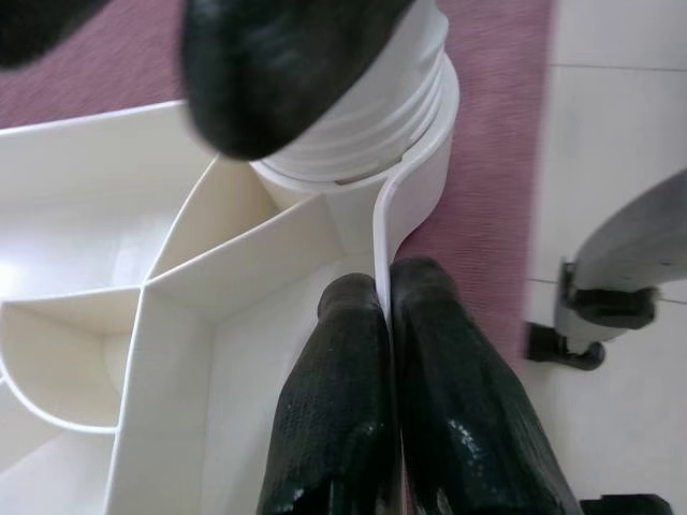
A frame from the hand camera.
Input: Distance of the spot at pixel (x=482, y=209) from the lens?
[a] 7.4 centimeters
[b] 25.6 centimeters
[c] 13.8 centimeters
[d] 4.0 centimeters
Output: c
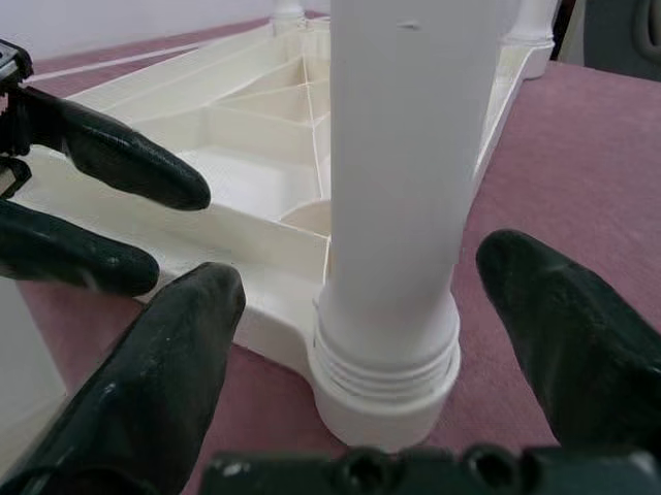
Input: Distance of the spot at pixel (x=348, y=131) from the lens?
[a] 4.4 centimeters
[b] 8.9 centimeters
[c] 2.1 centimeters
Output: b
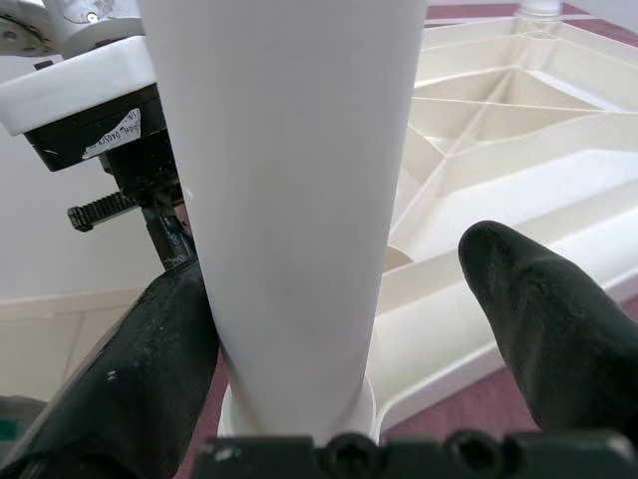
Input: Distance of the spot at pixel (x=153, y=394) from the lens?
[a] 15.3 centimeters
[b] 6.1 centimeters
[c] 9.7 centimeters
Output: b
